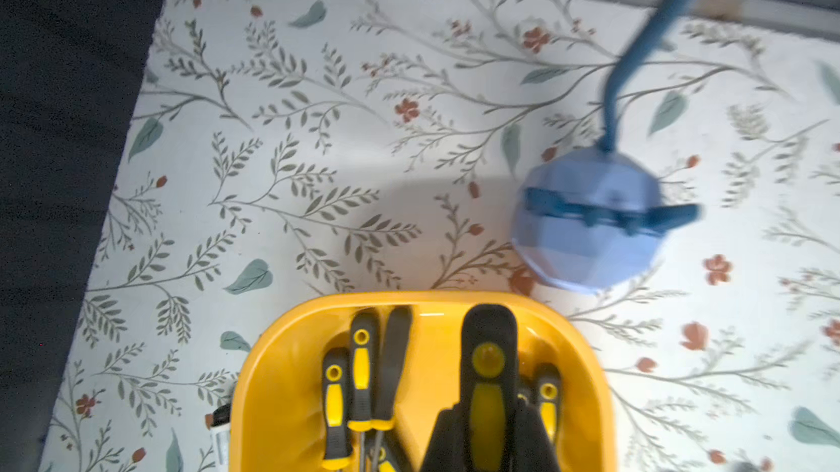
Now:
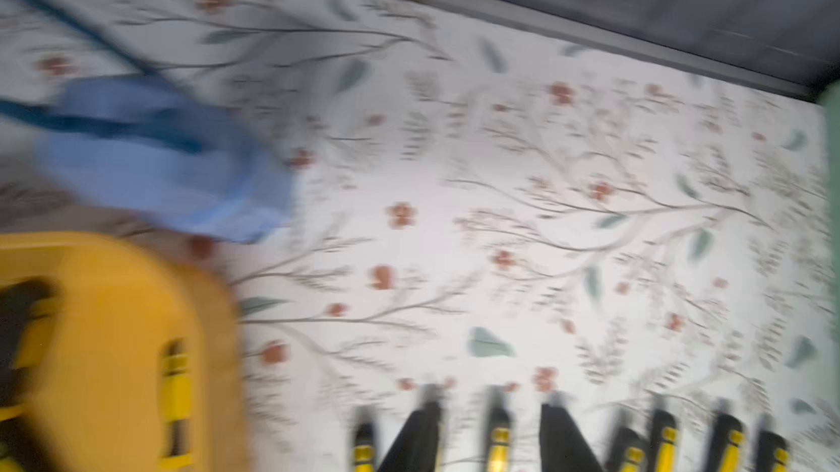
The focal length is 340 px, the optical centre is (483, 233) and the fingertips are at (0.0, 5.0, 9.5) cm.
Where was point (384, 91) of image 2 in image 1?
[702, 129]
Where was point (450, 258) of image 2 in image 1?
[771, 323]
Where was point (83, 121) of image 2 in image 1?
[592, 209]
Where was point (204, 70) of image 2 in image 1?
[526, 110]
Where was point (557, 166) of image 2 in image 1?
out of view
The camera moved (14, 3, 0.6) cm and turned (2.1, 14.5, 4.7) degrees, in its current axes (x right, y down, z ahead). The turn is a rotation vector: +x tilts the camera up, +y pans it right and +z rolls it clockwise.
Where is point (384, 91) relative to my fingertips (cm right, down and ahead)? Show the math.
Match in image 1: (702, 129)
Lens distortion: small
With the camera's turn undone = (702, 129) rotated by (-2.1, -14.5, -4.7) degrees = (587, 141)
Parallax in x = 587 - 384 = 203 px
Pixels from centre = 587 - 483 = 104 px
Depth = (focal length × move right - pixels from centre × move ahead) / parallax = (340 × 14 - 104 × 0.6) / 203 = (4760 - 62.4) / 203 = 4697.6 / 203 = 23.1 cm
Right of the camera ≈ -6.8 cm
Down from the camera ≈ -9.1 cm
From the fingertips = (right, down, depth) - fingertips = (-6.8, -9.1, 23.1) - (0.0, 5.0, 9.5) = (-6.8, -14.1, 13.6) cm
If I closed now, would that point be between the fingertips? no
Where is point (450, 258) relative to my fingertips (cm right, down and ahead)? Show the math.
Match in image 1: (771, 323)
Lens distortion: small
With the camera's turn undone = (771, 323) rotated by (-2.1, -14.5, -4.7) degrees = (654, 304)
Parallax in x = 654 - 450 = 204 px
Pixels from centre = 654 - 483 = 171 px
Depth = (focal length × move right - pixels from centre × move ahead) / parallax = (340 × 14 - 171 × 0.6) / 204 = (4760 - 102.6) / 204 = 4657.4 / 204 = 22.8 cm
Right of the camera = (x - centre x) × depth / focal length = (450 - 483) × 22.8 / 340 = -2.2 cm
Down from the camera = (y - centre y) × depth / focal length = (258 - 233) × 22.8 / 340 = 1.7 cm
From the fingertips = (right, down, depth) - fingertips = (-2.2, 1.7, 22.8) - (0.0, 5.0, 9.5) = (-2.2, -3.3, 13.3) cm
If I closed now, would that point be between the fingertips? no
